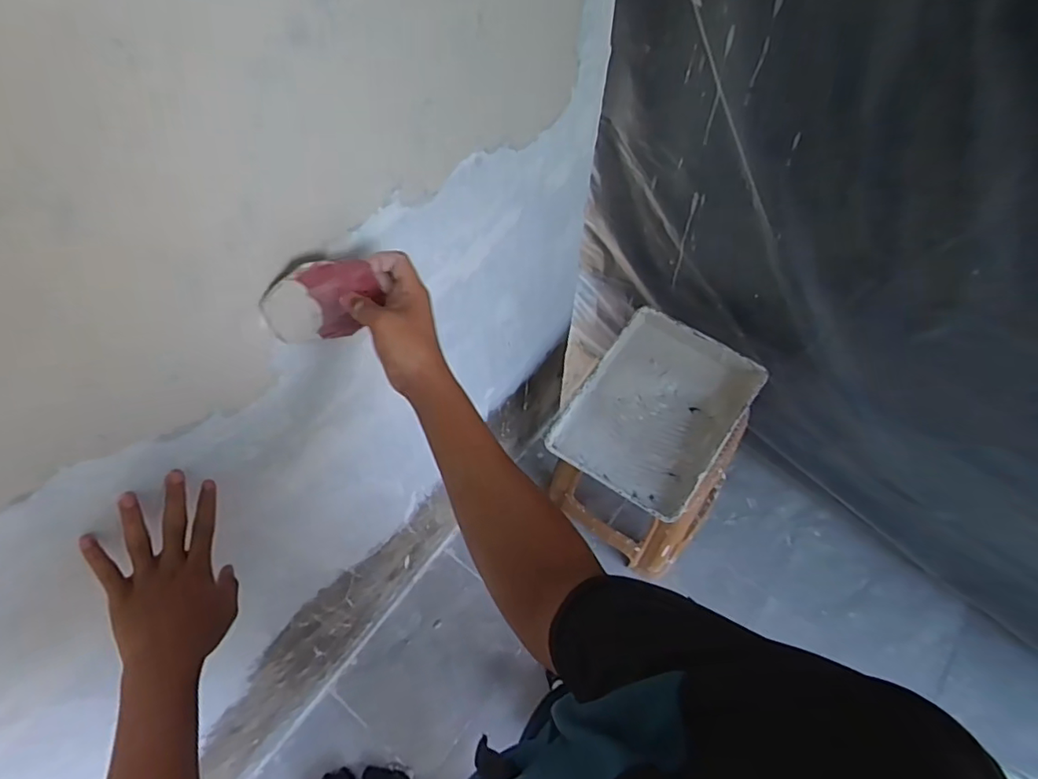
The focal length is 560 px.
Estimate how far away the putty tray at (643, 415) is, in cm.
105.0
